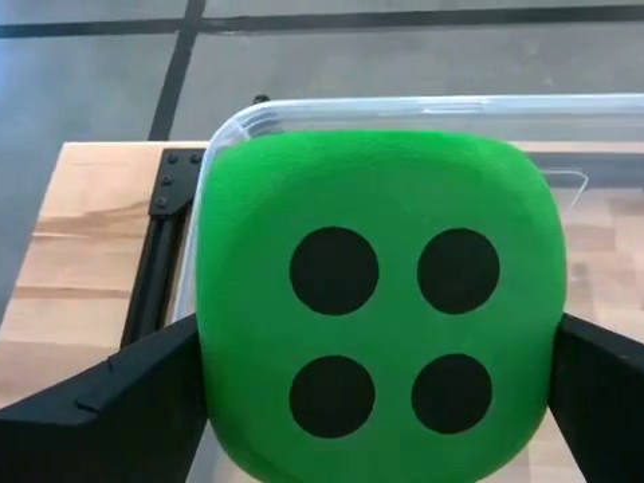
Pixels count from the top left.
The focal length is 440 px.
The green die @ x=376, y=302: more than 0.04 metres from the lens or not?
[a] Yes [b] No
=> a
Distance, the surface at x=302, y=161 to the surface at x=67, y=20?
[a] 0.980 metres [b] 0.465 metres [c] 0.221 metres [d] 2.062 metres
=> d
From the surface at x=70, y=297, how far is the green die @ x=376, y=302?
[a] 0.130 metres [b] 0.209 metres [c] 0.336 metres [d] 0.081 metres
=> c
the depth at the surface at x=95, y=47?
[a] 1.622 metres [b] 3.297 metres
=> a
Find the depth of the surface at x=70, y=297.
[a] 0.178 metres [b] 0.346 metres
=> b
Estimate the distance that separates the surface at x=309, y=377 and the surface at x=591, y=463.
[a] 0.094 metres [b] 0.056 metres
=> b
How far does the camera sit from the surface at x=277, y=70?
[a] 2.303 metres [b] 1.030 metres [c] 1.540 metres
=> c
